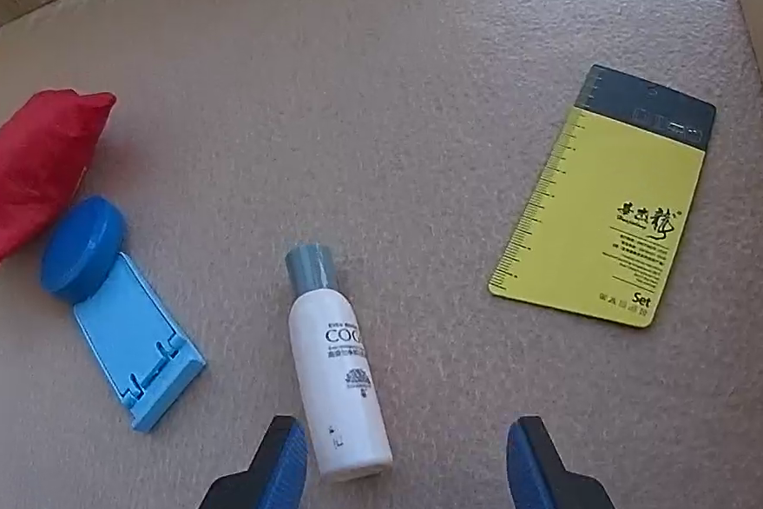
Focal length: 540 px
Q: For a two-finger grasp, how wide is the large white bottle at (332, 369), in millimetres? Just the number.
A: 21
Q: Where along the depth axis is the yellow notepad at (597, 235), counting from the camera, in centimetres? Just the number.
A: 15.8
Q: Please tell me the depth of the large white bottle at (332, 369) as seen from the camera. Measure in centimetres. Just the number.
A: 14.9
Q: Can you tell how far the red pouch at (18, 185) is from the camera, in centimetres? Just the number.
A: 19.9
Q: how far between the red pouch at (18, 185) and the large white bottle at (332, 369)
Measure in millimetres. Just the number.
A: 181
